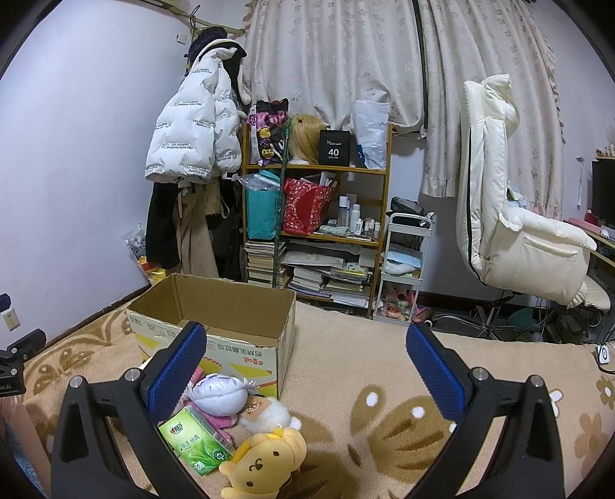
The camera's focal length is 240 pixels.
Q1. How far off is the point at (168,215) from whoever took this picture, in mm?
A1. ~1009 millimeters

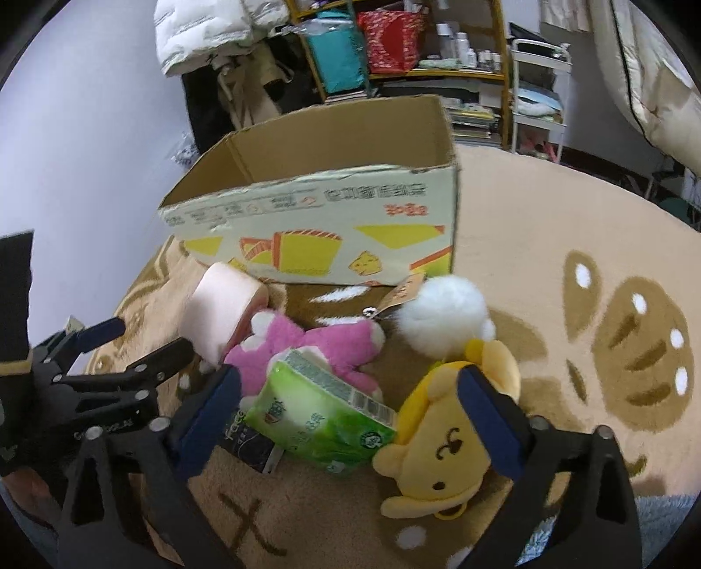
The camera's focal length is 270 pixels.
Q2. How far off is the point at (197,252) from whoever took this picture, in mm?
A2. ~233 millimeters

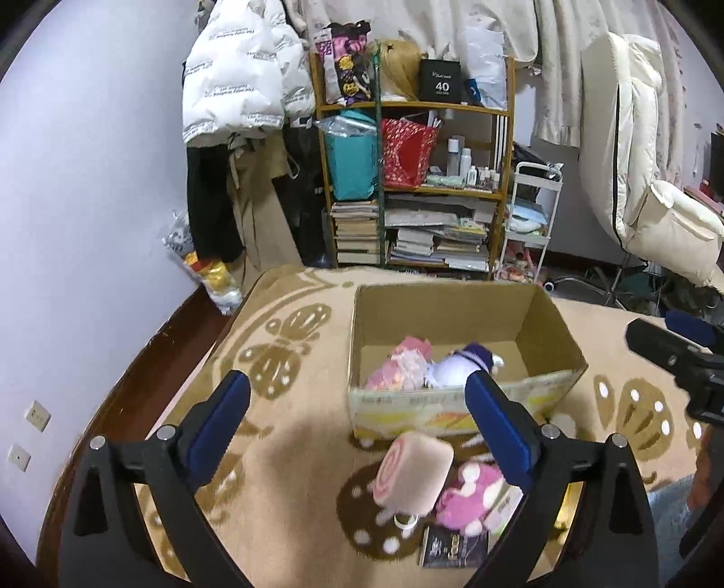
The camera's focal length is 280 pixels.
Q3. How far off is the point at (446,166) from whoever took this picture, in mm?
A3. ~1015 millimeters

